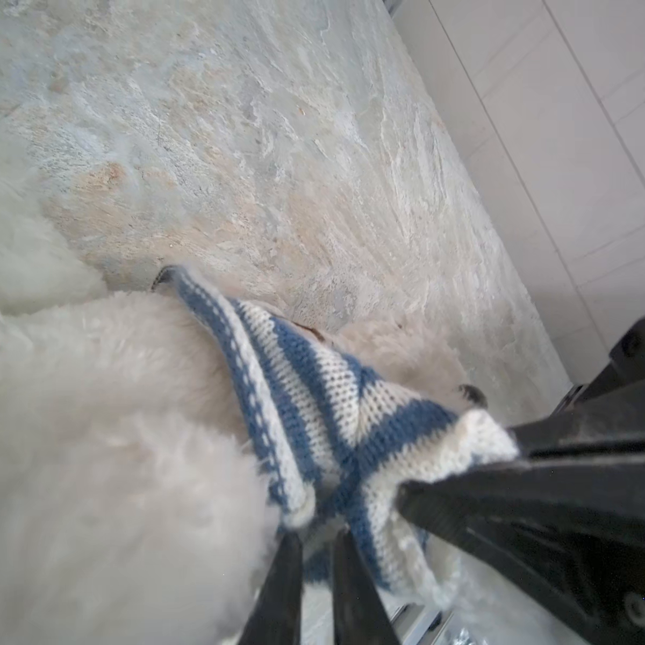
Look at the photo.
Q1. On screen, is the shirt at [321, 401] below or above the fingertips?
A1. above

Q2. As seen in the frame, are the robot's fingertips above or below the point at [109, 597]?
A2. above

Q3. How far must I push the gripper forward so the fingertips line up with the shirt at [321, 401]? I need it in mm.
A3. 15 mm

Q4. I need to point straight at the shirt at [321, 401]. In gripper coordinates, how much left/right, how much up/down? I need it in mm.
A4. right: 2 mm / up: 33 mm

